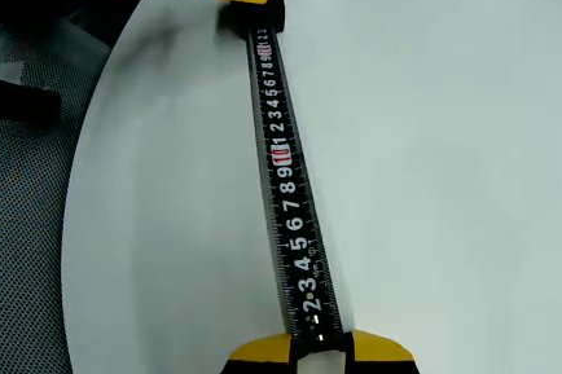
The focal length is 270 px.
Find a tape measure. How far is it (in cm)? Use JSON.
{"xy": [306, 285], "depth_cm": 11.4}
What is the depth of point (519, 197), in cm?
14.7
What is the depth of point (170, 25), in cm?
22.8
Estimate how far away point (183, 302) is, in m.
0.13
